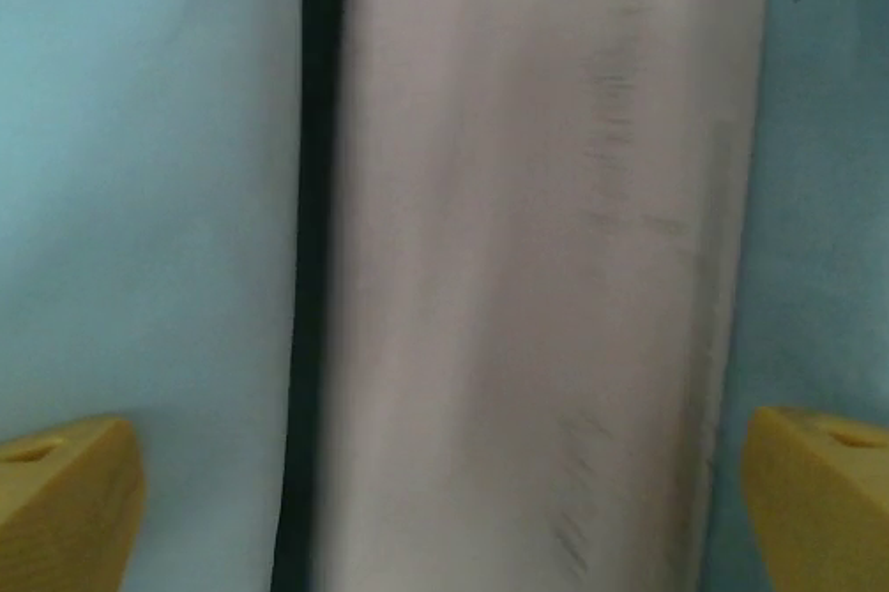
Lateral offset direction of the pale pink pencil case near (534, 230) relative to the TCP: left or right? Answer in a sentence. Relative to my fingers, the pale pink pencil case near (534, 230) is on my right.
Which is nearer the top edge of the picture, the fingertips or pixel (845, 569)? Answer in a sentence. The fingertips are nearer the top of the picture than pixel (845, 569).
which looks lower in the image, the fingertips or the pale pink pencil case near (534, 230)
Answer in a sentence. The fingertips are lower in the image.
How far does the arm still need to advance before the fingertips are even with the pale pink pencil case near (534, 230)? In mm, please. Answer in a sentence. Looking down the gripper's axis, the fingertips are behind the pale pink pencil case near (534, 230) by 14 millimeters.
